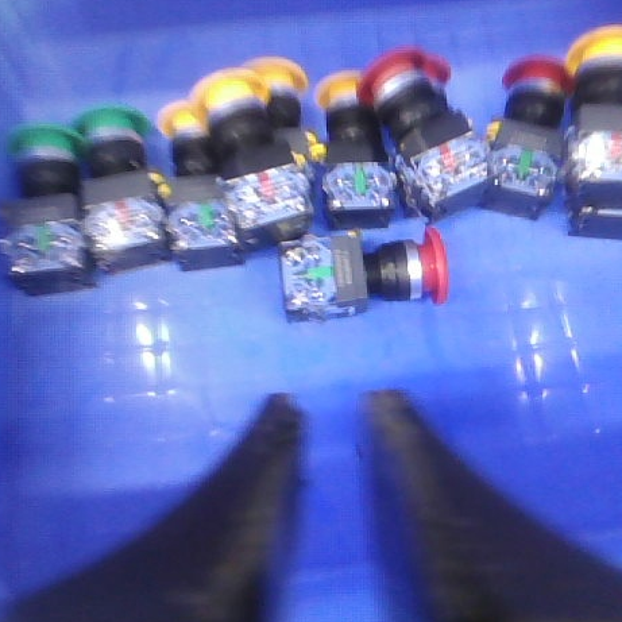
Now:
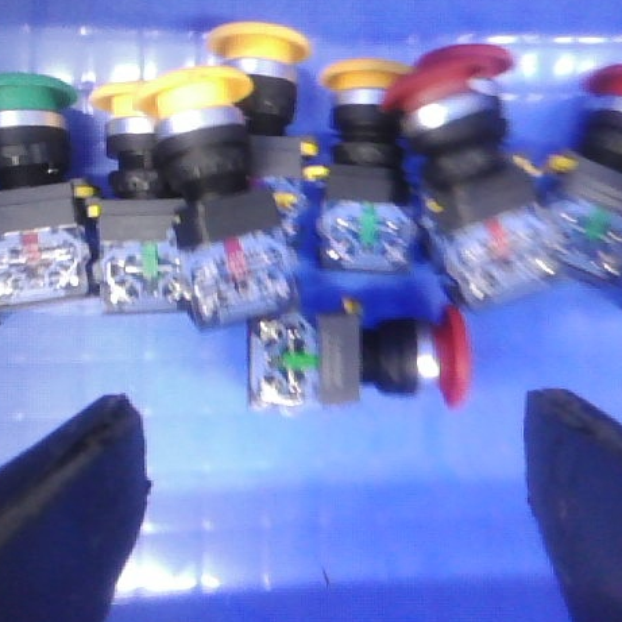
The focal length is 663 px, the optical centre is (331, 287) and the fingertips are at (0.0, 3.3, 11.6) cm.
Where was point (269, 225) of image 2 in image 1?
[287, 162]
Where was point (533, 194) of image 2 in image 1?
[470, 131]
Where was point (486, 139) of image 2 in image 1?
[431, 96]
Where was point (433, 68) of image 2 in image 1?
[388, 60]
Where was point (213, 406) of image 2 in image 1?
[259, 330]
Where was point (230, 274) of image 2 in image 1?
[263, 195]
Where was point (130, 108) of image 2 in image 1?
[186, 115]
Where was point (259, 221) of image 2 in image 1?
[280, 160]
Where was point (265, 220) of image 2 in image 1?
[284, 159]
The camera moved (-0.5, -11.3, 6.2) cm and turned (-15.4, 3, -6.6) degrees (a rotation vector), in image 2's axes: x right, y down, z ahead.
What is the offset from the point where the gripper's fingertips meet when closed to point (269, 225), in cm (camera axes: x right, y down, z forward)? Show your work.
Match in image 1: (287, 162)
Lens distortion: small
With the camera's turn undone = (287, 162) rotated by (15.4, -3, 6.6) degrees = (273, -45)
Disparity in y = -45 - 225 = -270 px
Pixels from centre = -45 - 287 = -332 px
Depth = (focal length * move down - pixels from centre * move ahead) / disparity = (663 * (-11.3) - (-332) * 6.2) / (-270) = (-7491.9 - (-2058.4)) / (-270) = -5433.5 / (-270) = 20.1 cm
Right of the camera = (x - centre x) * depth / focal length = (269 - 331) * 20.1 / 663 = -1.9 cm
Down from the camera = (y - centre y) * depth / focal length = (225 - 287) * 20.1 / 663 = -1.9 cm
From the fingertips = (right, down, depth) - fingertips = (-1.9, -1.9, 20.1) - (0.0, 3.3, 11.6) = (-1.9, -5.2, 8.5) cm
Is that point where the fingertips would close? no
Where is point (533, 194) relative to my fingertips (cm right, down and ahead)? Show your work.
Match in image 1: (470, 131)
Lens distortion: small
With the camera's turn undone = (470, 131) rotated by (15.4, -3, 6.6) degrees = (476, -54)
Disparity in y = -54 - 194 = -248 px
Pixels from centre = -54 - 287 = -341 px
Depth = (focal length * move down - pixels from centre * move ahead) / disparity = (663 * (-11.3) - (-341) * 6.2) / (-248) = (-7491.9 - (-2114.2)) / (-248) = -5377.7 / (-248) = 21.7 cm
Right of the camera = (x - centre x) * depth / focal length = (533 - 331) * 21.7 / 663 = 6.6 cm
Down from the camera = (y - centre y) * depth / focal length = (194 - 287) * 21.7 / 663 = -3.0 cm
From the fingertips = (right, down, depth) - fingertips = (6.6, -3.0, 21.7) - (0.0, 3.3, 11.6) = (6.6, -6.3, 10.1) cm
Is that point where the fingertips would close? no
